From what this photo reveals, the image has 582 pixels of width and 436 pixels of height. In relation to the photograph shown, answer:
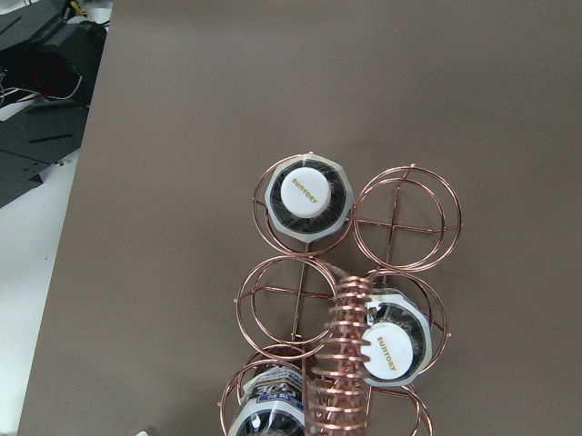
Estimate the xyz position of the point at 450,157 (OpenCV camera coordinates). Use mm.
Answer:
(172, -68, 458)

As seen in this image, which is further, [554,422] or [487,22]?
[487,22]

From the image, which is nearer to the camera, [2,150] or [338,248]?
[338,248]

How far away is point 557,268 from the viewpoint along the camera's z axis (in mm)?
435

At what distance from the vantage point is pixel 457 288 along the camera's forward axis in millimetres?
447

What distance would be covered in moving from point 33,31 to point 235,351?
17.80 inches

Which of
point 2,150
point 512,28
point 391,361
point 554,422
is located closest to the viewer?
point 391,361

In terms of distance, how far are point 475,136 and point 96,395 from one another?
51.9 cm

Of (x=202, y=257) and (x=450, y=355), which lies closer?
(x=450, y=355)

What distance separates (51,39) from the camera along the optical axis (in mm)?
503

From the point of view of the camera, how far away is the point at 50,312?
0.509 metres

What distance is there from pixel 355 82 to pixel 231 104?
14.5 cm

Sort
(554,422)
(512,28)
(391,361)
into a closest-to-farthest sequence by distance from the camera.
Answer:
(391,361) < (554,422) < (512,28)

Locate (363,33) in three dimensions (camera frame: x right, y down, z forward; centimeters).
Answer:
(8.2, -21.3, 48.0)

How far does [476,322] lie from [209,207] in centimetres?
31.7

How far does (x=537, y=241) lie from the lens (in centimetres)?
43.9

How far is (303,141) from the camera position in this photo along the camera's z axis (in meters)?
0.481

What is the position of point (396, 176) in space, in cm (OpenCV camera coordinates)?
(11.6, -4.8, 46.4)

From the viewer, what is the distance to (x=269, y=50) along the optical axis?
494 millimetres

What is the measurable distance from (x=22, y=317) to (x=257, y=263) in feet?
1.302

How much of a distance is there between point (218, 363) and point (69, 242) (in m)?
0.233

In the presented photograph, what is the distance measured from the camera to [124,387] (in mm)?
490

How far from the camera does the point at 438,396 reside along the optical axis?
442 millimetres
